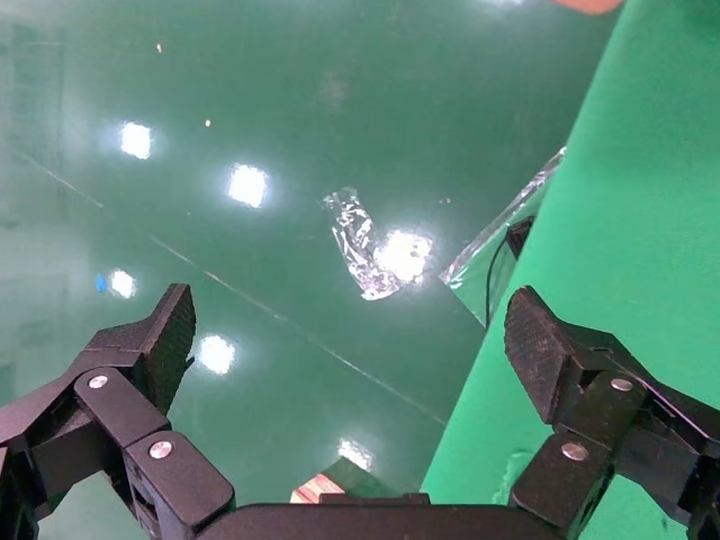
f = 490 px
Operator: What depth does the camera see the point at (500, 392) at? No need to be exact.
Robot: 0.28 meters, roughly.
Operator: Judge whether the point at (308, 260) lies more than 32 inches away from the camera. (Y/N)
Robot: N
